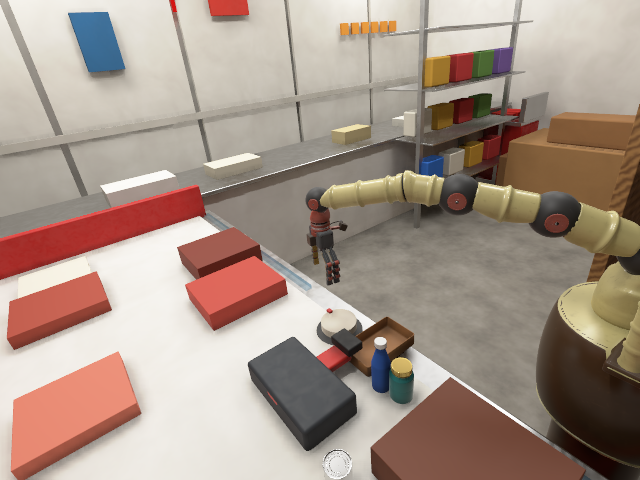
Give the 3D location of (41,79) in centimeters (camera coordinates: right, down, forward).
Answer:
(-236.4, -136.3, 303.4)

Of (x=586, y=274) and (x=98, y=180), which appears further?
(x=98, y=180)

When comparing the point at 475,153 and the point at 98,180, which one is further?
the point at 475,153

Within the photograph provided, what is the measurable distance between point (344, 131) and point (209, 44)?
167.8 centimetres

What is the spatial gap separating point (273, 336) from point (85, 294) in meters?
0.912

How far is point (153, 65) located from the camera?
3493mm

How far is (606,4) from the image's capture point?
12.583 feet

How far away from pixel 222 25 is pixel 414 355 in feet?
12.842

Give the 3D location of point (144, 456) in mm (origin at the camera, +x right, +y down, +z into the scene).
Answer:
(-466, 575, 948)

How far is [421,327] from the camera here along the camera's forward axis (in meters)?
2.635

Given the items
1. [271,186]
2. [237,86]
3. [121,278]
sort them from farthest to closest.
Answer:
[237,86]
[271,186]
[121,278]

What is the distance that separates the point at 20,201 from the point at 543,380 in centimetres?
404.9

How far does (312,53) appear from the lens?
176.46 inches

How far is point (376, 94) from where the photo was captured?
5326mm

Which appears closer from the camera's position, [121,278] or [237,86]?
[121,278]

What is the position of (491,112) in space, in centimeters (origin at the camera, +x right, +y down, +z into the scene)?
(228.7, -170.0, 476.5)

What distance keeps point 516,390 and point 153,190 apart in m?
2.799

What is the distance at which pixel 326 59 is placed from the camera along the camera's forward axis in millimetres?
4629

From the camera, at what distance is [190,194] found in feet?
7.772

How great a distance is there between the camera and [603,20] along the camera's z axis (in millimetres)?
3898

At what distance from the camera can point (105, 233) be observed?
7.002 feet

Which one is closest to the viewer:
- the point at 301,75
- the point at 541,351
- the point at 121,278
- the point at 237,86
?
the point at 541,351

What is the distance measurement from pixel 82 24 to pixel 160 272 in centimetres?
263.5
